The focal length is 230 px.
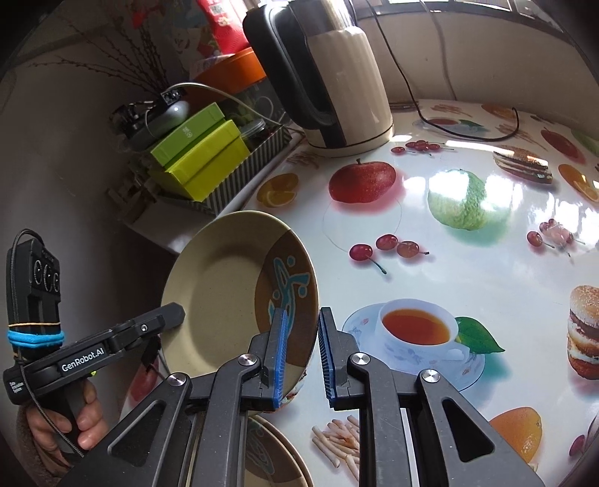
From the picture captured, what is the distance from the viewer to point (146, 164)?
607mm

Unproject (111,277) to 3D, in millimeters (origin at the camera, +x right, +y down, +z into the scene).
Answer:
(-796, 96, 729)

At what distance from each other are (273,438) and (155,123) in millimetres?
477

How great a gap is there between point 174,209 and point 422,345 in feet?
1.785

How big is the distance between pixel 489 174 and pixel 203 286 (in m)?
0.316

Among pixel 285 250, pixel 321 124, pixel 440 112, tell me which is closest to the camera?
pixel 285 250

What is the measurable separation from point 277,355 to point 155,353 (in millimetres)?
247

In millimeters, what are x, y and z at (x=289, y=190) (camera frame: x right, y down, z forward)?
(-13, -86, 303)

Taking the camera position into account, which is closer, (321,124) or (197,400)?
(197,400)

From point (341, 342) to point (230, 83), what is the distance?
0.479m

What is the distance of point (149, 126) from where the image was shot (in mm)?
310

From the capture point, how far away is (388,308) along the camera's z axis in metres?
0.160

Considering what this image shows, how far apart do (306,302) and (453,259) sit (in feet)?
0.422

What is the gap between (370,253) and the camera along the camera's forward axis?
0.195 meters

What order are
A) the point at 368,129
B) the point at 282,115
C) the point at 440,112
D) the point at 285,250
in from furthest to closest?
the point at 282,115 > the point at 440,112 > the point at 368,129 > the point at 285,250

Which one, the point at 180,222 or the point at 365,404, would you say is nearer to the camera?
the point at 365,404

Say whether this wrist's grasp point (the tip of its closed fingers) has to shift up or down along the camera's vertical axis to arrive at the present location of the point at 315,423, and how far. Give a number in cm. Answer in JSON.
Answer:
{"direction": "down", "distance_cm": 8.3}

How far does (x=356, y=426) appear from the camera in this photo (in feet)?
0.389

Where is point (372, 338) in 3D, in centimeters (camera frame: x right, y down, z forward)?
(5.3, 6.1, 15.3)

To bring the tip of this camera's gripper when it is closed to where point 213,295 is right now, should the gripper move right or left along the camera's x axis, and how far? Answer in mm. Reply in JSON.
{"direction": "left", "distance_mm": 66}

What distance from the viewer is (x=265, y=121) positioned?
42.4 cm

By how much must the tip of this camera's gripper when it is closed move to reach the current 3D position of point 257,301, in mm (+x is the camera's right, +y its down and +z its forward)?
(-28, -6, 17)

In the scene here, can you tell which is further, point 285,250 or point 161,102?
point 161,102

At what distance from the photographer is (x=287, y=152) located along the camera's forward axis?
1.396 ft

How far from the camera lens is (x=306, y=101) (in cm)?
20.3

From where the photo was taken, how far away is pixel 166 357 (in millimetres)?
147

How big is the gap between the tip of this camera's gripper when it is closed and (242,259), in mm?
67
